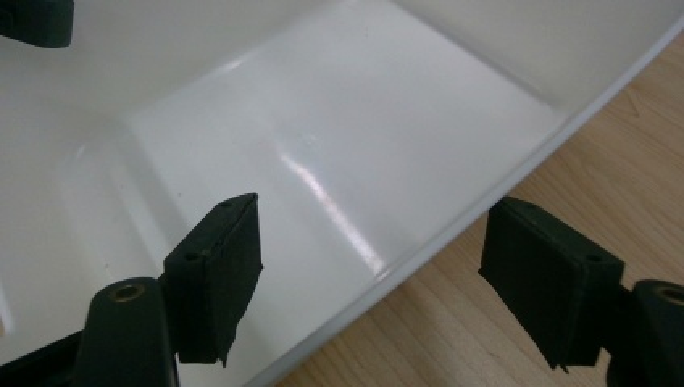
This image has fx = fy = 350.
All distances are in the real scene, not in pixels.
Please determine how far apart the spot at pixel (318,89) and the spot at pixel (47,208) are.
16.9 centimetres
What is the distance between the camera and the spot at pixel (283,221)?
18.2 centimetres
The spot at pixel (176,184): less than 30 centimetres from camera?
yes
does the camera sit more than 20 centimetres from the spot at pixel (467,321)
no
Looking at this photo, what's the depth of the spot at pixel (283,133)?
21.0 centimetres
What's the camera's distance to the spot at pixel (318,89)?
22.4 centimetres
